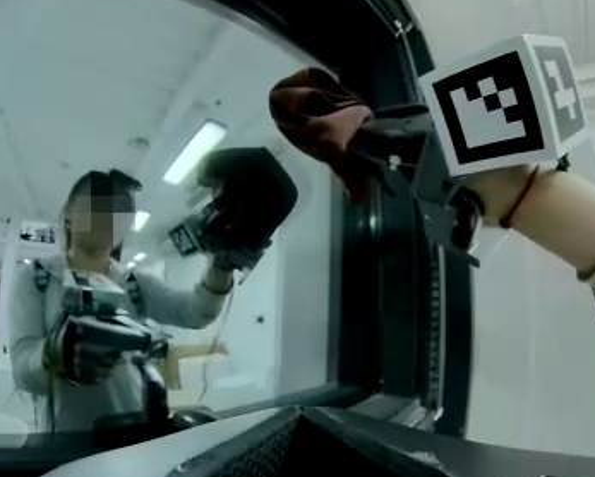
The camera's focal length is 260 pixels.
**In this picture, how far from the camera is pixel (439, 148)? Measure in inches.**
6.1 inches.

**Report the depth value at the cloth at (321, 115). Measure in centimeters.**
21.3 centimeters.

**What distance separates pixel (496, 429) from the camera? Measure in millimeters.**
277 millimeters.

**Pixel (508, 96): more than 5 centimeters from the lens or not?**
Yes.

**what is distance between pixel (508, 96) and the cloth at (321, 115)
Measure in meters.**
0.140 meters.

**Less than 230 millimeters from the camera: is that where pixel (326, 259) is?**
No.

